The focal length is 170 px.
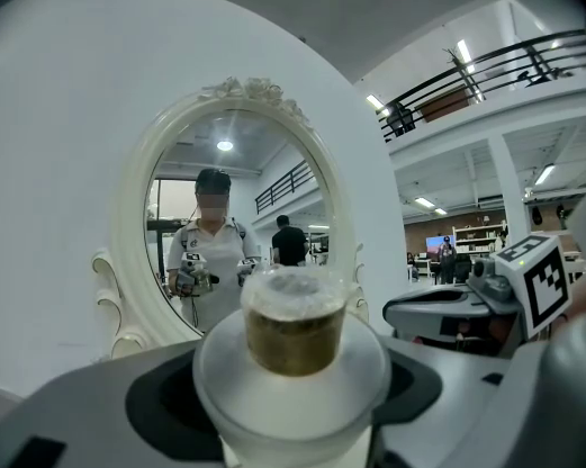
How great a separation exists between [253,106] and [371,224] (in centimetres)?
52.7

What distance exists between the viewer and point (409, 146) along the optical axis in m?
2.218

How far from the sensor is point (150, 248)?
0.229 meters

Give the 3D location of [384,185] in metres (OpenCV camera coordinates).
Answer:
(0.425, -0.234, 0.742)

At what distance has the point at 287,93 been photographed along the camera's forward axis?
0.469 meters

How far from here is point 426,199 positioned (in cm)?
386.9

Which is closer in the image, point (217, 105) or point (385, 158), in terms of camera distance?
point (217, 105)

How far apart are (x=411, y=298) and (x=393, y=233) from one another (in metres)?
0.656

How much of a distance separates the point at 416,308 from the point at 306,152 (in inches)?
18.45

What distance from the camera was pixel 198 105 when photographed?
282mm

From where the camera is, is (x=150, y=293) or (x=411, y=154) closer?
(x=150, y=293)

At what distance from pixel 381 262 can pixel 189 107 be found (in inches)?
29.03

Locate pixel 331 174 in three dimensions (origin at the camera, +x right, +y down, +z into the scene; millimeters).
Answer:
(109, -169, 471)

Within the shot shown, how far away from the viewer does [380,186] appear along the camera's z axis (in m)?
0.714

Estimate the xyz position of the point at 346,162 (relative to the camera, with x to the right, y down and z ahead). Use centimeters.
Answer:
(18.9, -25.2, 56.8)

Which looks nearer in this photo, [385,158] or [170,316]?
[170,316]

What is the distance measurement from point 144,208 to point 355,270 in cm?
52.1

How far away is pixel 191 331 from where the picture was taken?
232 mm

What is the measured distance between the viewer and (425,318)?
123 millimetres

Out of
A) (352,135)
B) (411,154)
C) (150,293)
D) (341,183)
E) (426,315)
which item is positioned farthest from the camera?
(411,154)

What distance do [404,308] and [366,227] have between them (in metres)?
0.456

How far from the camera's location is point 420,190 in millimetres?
3569

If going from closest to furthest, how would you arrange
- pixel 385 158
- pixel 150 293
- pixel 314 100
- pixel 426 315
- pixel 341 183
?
1. pixel 426 315
2. pixel 150 293
3. pixel 341 183
4. pixel 314 100
5. pixel 385 158
